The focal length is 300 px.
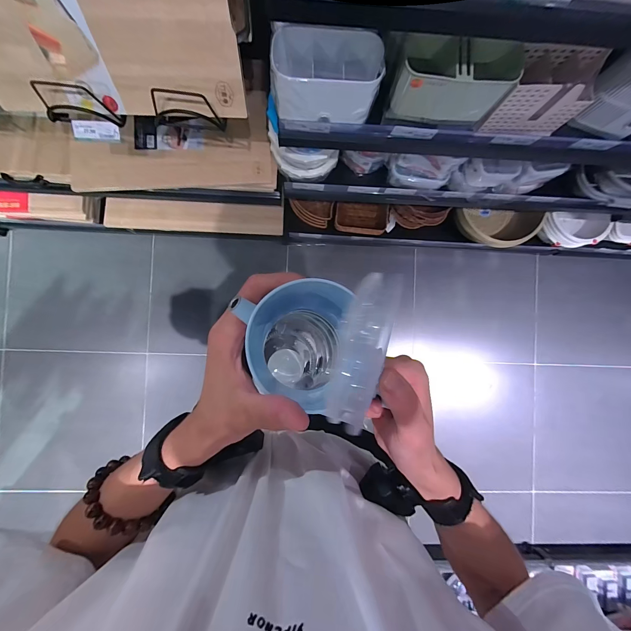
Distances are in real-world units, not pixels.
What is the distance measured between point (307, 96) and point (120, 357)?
1378 mm

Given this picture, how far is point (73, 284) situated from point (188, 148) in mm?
894

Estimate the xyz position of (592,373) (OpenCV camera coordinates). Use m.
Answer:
(1.296, 0.273, 1.429)

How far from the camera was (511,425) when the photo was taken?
1.492 meters

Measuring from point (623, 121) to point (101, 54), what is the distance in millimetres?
1054

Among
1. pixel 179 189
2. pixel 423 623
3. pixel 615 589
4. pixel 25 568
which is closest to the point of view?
pixel 423 623

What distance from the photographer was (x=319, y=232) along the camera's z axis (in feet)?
4.101

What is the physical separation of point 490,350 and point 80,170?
71.19 inches

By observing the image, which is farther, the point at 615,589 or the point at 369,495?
the point at 615,589

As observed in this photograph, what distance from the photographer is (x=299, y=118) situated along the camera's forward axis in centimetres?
62.7

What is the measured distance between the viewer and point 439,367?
5.357 feet

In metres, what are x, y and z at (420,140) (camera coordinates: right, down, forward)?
(0.236, -0.389, 0.684)

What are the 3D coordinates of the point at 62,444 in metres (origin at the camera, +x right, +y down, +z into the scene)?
(-1.113, 0.570, 1.333)

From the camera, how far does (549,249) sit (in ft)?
4.292

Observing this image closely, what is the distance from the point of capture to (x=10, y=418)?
1258 millimetres

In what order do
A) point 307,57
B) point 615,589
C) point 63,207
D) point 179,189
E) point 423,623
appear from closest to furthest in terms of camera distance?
point 423,623 < point 307,57 < point 179,189 < point 63,207 < point 615,589

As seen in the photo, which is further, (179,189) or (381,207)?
(381,207)

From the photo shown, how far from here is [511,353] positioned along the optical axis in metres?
1.488

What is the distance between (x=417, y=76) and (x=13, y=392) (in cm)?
179.6

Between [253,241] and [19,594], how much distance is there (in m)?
1.216

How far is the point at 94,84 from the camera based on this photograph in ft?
1.971

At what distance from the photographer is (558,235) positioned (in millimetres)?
1213
